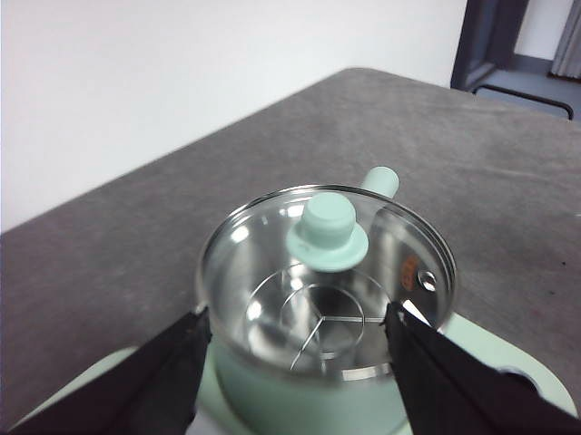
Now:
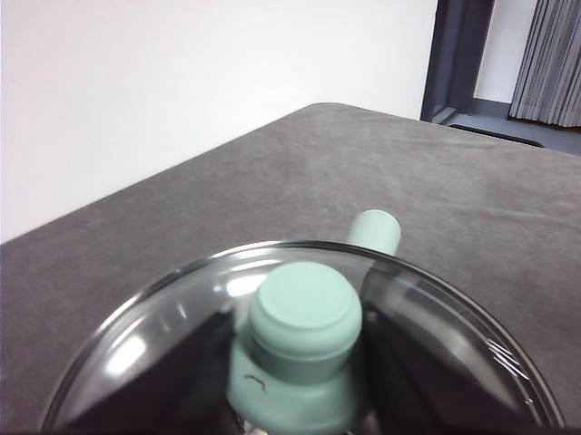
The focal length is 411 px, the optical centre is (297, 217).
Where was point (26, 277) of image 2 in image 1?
[126, 209]
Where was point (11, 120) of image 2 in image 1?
[110, 89]
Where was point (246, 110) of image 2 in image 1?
[286, 76]
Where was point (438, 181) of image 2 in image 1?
[449, 143]
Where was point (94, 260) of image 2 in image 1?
[174, 199]
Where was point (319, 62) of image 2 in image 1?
[352, 30]
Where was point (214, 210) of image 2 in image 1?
[261, 163]
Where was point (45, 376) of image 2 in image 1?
[152, 273]
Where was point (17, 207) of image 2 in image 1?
[113, 157]
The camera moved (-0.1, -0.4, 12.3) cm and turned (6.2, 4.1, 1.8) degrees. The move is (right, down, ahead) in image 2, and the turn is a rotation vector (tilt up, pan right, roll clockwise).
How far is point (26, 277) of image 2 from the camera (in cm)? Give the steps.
Match in image 1: (126, 209)
Lens distortion: small
With the camera's turn undone = (126, 209) rotated by (-6.2, -4.1, -1.8) degrees = (90, 260)
Shift in x = 90 − 26 = 64 px
Pixels from centre = 90 − 297 = -207 px
Depth = (focal length × move right − pixels from centre × move ahead) / shift = (411 × (-0.1) − (-207) × 12.3) / 64 = (-41.1 − (-2546.1)) / 64 = 2505 / 64 = 39.1 cm
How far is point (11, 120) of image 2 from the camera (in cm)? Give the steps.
Match in image 1: (110, 89)
Lens distortion: small
With the camera's turn undone = (110, 89) rotated by (-6.2, -4.1, -1.8) degrees = (76, 139)
Shift in x = 76 − 11 = 65 px
Pixels from centre = 76 − 297 = -221 px
Depth = (focal length × move right − pixels from centre × move ahead) / shift = (411 × (-0.1) − (-221) × 12.3) / 65 = (-41.1 − (-2718.3)) / 65 = 2677.2 / 65 = 41.2 cm
